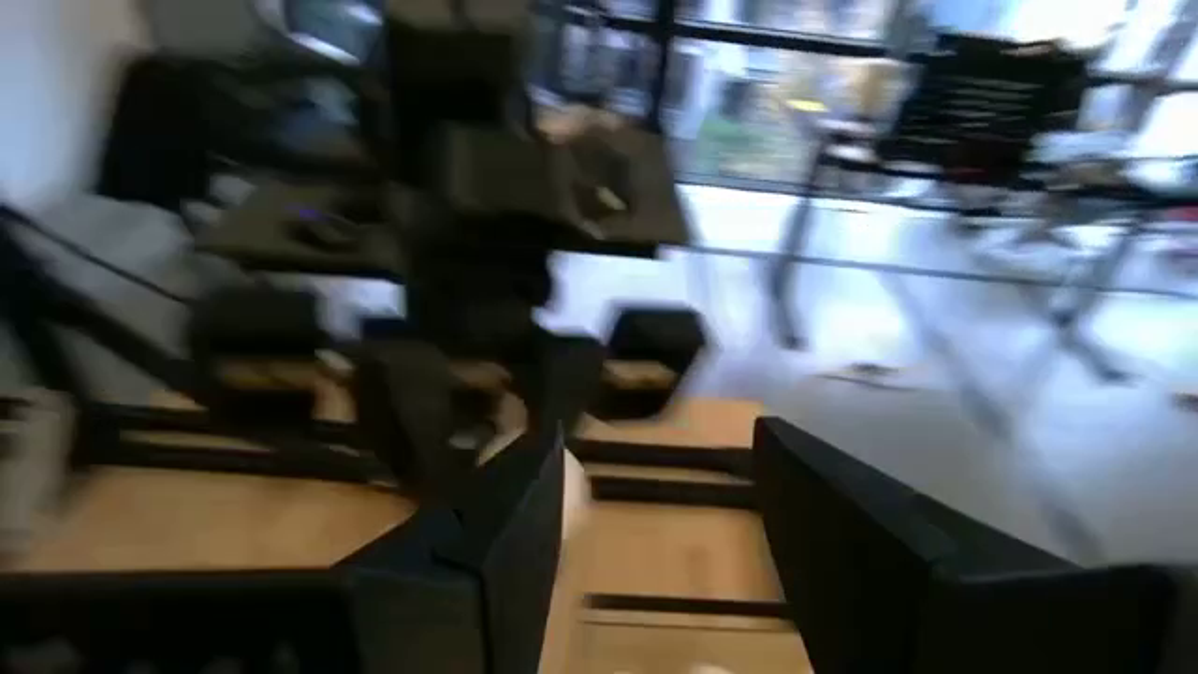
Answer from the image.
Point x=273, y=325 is 42.3 cm above the table.
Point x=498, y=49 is 49.6 cm above the table.
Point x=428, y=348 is 40.8 cm above the table.
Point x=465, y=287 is 42.1 cm above the table.
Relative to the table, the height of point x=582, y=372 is 39.2 cm.
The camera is 54.2 cm above the table.
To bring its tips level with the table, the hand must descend 46.7 cm.
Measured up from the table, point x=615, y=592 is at 0.0 cm.
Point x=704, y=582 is 0.0 cm above the table.
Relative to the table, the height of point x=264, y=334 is 42.1 cm.
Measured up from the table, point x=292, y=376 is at 40.4 cm.
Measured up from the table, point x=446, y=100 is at 47.5 cm.
